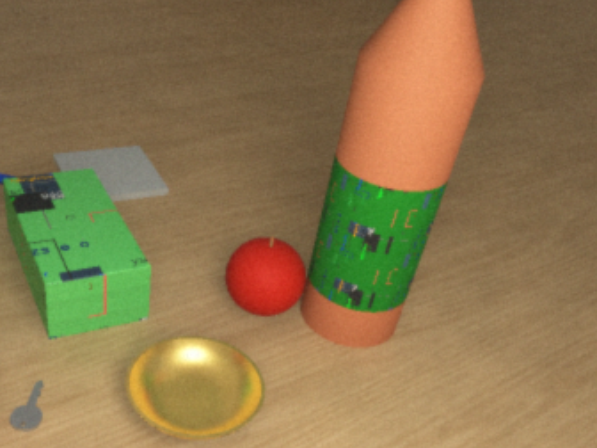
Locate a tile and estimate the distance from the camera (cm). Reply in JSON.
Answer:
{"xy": [118, 171], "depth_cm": 76.4}

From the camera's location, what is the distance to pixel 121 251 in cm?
55.7

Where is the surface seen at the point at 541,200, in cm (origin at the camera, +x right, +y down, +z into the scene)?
(29.2, -2.6, 88.8)

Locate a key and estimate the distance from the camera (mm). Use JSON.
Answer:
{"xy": [29, 413], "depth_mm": 466}

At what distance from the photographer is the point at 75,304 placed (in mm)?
529

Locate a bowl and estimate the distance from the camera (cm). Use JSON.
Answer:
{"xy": [194, 388], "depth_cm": 51.5}

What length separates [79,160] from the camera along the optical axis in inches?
30.31

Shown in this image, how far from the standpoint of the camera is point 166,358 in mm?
525

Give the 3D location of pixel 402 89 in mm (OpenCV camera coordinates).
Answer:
(67, -87, 478)

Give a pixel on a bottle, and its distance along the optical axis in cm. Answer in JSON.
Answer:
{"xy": [397, 152], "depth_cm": 49.9}

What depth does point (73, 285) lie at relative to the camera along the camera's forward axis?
0.518 metres

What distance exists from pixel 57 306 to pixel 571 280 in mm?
519

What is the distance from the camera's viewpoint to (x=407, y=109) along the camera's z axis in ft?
1.584

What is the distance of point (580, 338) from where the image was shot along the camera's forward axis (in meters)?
0.662

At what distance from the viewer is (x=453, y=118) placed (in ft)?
1.617
